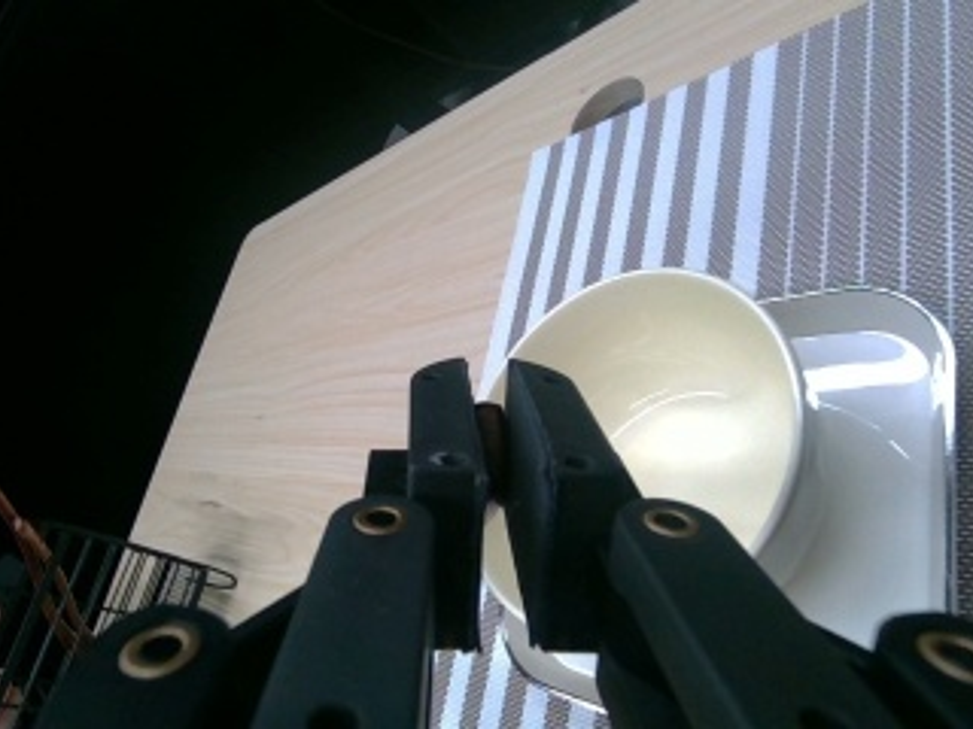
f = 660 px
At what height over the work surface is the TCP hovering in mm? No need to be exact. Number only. 158
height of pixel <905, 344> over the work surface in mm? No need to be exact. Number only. 0
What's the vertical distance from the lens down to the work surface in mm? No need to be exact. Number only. 228
